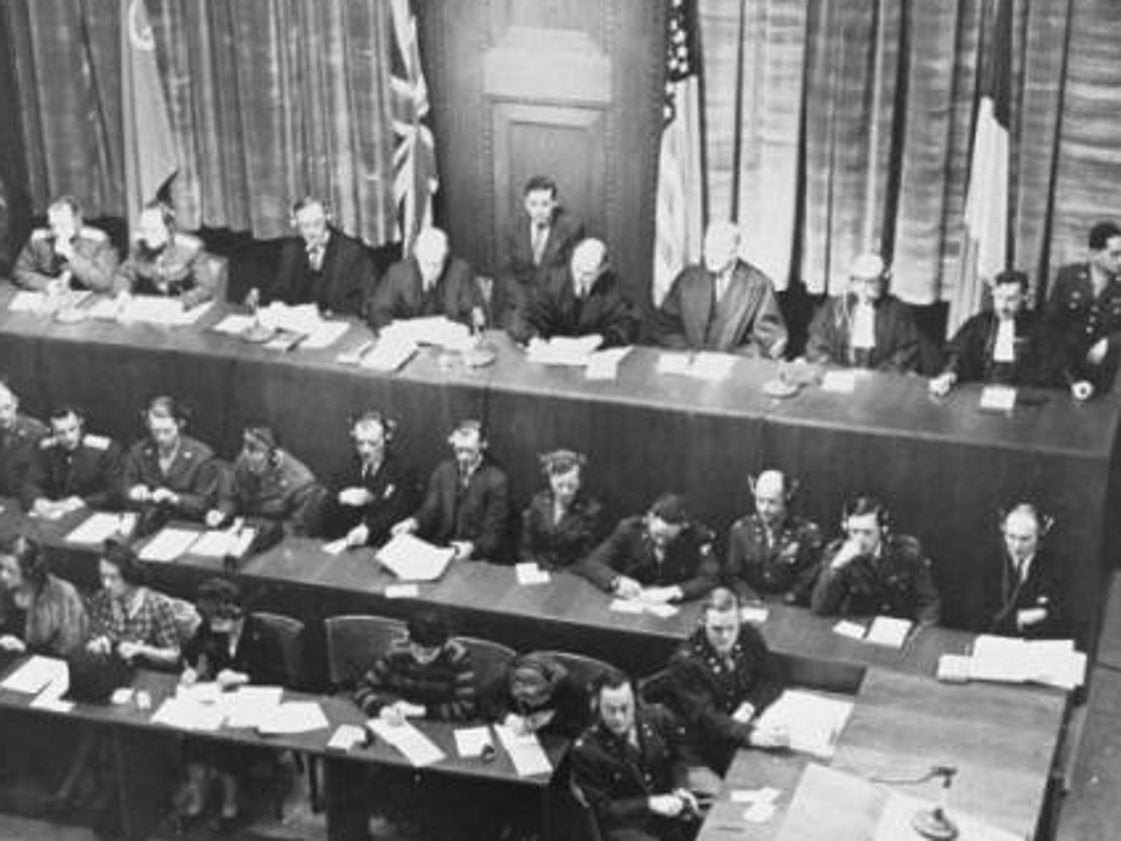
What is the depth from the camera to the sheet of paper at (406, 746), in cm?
925.8
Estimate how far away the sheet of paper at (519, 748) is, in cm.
914.8
